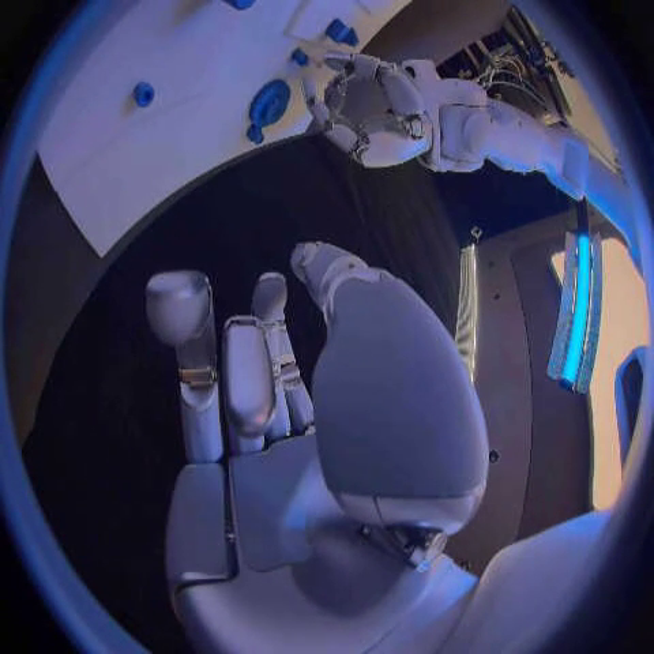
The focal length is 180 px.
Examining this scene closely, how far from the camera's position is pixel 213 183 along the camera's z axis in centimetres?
19.7

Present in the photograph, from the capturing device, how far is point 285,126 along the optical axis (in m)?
0.226

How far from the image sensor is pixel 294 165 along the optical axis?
0.294 meters

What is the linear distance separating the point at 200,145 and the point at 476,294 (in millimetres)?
3129

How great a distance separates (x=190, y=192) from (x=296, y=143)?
224 mm

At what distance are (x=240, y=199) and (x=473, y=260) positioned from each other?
338.5 centimetres

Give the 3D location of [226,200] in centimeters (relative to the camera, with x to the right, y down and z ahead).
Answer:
(-13.5, -14.2, 21.5)

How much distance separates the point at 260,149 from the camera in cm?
23.5

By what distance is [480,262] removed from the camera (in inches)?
86.63

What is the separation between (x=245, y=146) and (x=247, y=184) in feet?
0.156

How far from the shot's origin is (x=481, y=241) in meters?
2.196

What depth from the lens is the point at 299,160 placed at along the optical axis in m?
0.300

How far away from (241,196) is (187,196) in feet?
0.264

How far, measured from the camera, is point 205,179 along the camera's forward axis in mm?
185

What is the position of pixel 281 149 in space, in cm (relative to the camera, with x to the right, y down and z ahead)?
(-7.5, -25.9, 26.9)

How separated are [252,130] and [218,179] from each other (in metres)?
0.073

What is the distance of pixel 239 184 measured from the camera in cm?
22.4

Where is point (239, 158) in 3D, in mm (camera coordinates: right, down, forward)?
(-124, -200, 211)
